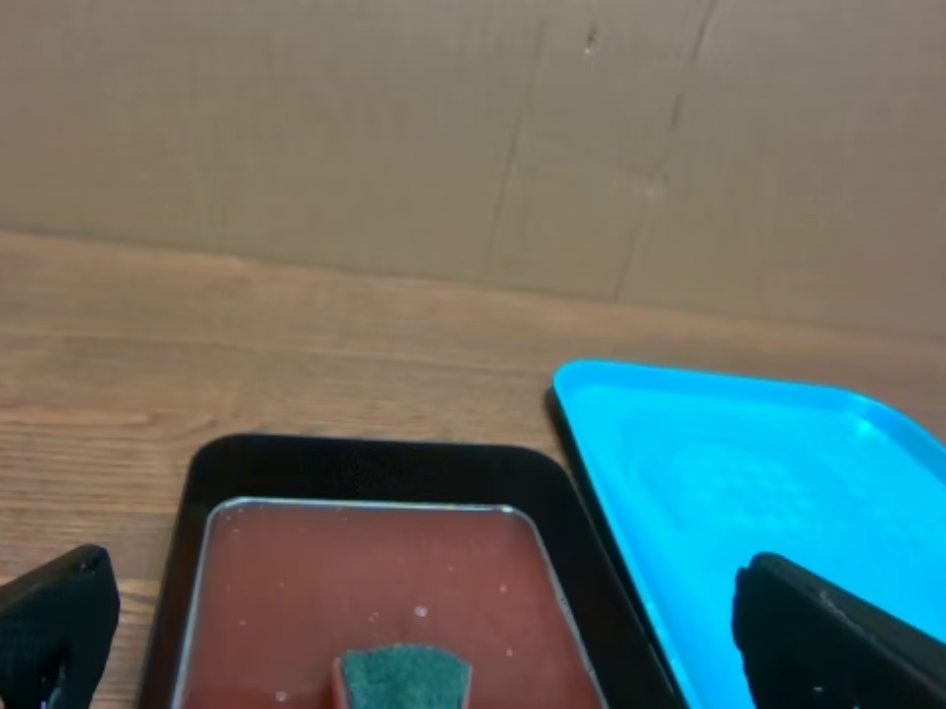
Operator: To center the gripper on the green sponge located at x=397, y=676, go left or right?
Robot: left
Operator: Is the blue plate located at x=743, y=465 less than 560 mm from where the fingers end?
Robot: yep
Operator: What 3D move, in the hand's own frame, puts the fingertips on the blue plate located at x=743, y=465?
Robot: right 0.21 m; down 0.19 m; forward 0.29 m
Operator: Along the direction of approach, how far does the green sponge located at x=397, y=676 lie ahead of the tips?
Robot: around 0.08 m
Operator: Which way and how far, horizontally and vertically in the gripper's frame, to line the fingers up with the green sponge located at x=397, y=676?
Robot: left 0.01 m; down 0.13 m
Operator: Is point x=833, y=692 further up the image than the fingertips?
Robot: nope
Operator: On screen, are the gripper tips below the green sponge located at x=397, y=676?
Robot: nope
